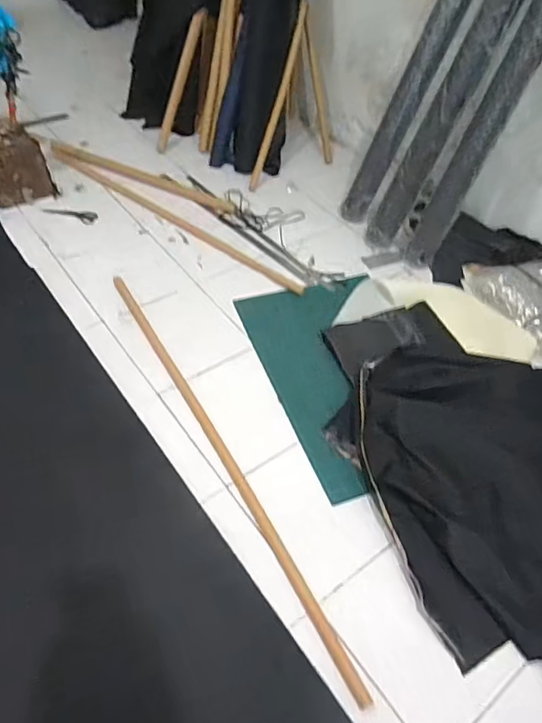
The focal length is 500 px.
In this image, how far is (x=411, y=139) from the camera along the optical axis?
6.583ft

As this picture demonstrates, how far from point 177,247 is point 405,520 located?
1.38 m

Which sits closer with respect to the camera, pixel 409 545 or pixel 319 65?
pixel 409 545

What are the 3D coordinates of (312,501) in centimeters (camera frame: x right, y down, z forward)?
(12.1, 41.6, 148.9)

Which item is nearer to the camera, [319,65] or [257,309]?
[257,309]

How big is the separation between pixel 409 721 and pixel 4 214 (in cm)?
223.5

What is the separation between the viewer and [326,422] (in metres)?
1.60

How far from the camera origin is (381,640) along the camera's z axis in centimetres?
121.6

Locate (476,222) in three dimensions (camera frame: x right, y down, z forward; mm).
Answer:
(903, -610, 2258)

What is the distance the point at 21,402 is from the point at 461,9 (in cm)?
192.2

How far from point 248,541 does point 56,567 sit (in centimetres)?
51.2

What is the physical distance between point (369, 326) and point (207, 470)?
0.80m

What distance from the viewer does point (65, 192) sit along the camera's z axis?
227.0 cm

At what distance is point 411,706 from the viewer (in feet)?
3.74

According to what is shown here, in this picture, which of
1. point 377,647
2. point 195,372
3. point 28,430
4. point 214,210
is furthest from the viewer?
point 214,210

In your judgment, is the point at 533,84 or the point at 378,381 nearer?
the point at 378,381

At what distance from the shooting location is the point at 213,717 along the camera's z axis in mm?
1197

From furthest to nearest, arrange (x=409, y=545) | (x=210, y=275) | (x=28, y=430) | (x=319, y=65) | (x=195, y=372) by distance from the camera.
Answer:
(x=319, y=65)
(x=210, y=275)
(x=195, y=372)
(x=28, y=430)
(x=409, y=545)

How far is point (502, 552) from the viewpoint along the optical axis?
53.08 inches

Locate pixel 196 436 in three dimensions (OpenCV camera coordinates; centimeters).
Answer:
(-22.7, 23.0, 153.1)

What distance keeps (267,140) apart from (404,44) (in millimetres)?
696

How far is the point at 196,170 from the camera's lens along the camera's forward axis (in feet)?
8.36

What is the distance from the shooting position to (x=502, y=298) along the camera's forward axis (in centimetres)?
199.1
